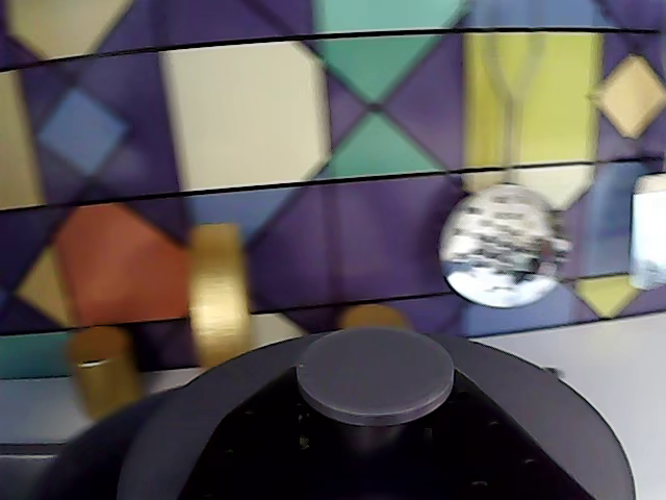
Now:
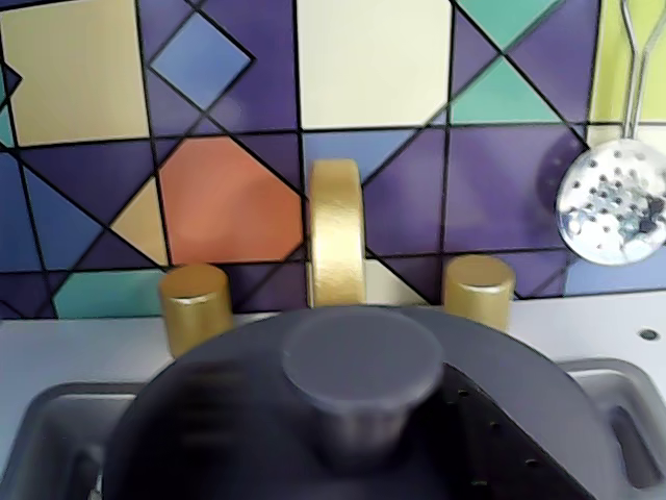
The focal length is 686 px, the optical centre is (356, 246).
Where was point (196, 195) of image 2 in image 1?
[92, 259]
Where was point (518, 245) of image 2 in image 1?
[413, 291]
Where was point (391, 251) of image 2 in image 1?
[288, 304]
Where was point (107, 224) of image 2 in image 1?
[10, 290]
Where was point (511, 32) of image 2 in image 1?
[383, 88]
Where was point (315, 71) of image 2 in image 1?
[195, 135]
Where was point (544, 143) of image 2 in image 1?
[427, 192]
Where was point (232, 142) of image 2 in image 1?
[122, 207]
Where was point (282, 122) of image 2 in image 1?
[167, 186]
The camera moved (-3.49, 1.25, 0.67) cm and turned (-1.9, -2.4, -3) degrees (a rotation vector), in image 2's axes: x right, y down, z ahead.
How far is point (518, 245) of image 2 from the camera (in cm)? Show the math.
Same point in image 1: (413, 291)
Lens distortion: small
With the camera's turn undone = (413, 291) rotated by (1.9, 2.4, 3) degrees = (440, 272)
Disparity in x = 440 - 518 = -78 px
Pixels from centre = 440 - 356 = 84 px
Depth = (focal length × move right - pixels from centre × move ahead) / disparity = (686 × (-3.49) - 84 × 0.67) / (-78) = (-2394.14 - 56.28) / (-78) = -2450.42 / (-78) = 31.4 cm
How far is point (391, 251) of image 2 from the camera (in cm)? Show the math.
Same point in image 1: (288, 304)
Lens distortion: small
With the camera's turn undone = (288, 304) rotated by (1.9, 2.4, 3) degrees = (315, 278)
Disparity in x = 315 - 391 = -76 px
Pixels from centre = 315 - 356 = -41 px
Depth = (focal length × move right - pixels from centre × move ahead) / disparity = (686 × (-3.49) - (-41) × 0.67) / (-76) = (-2394.14 - (-27.47)) / (-76) = -2366.67 / (-76) = 31.1 cm
